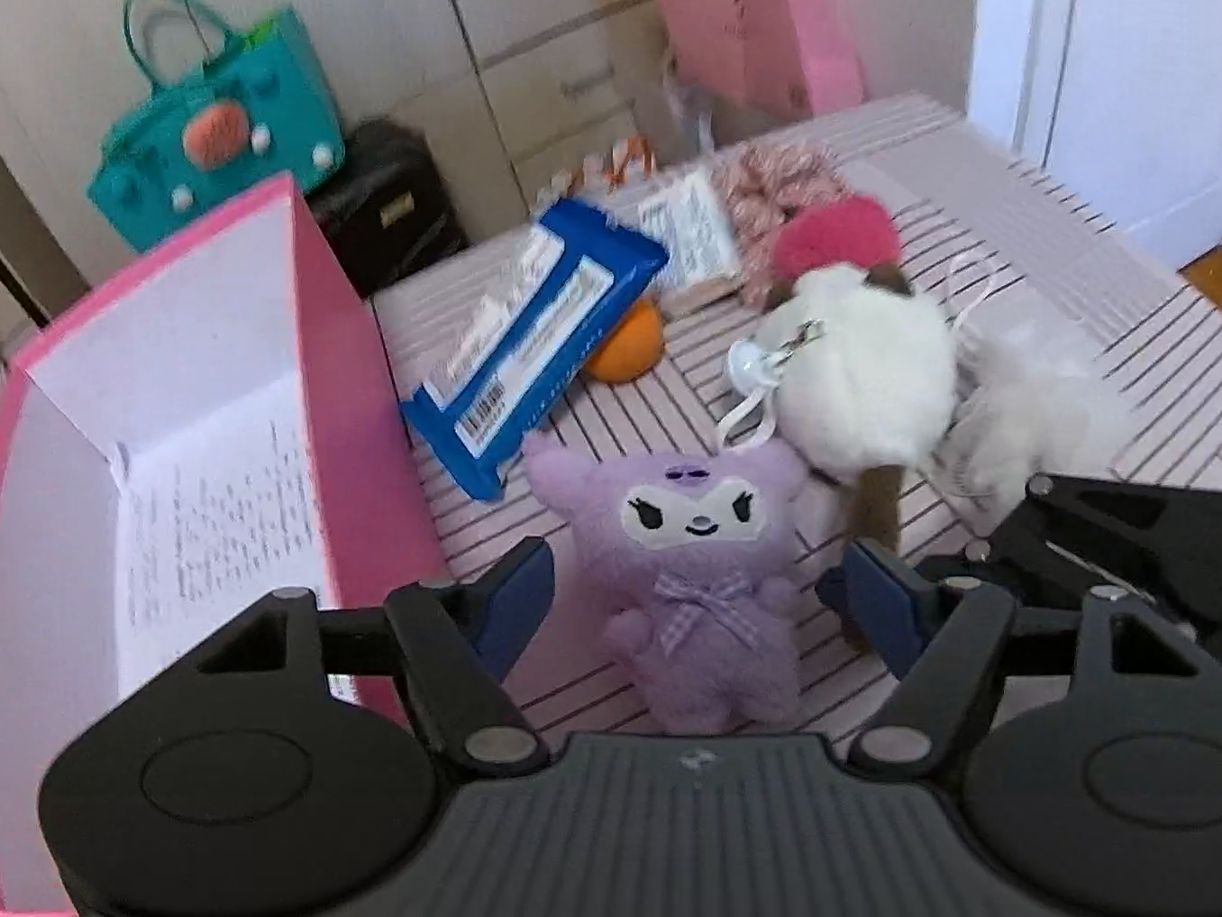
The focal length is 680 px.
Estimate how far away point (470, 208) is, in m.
1.093
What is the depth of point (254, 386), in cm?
32.6
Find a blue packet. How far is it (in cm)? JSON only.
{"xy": [541, 340], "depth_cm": 27.0}
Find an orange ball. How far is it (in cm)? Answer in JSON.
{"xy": [628, 350], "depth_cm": 28.8}
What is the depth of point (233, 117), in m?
0.576
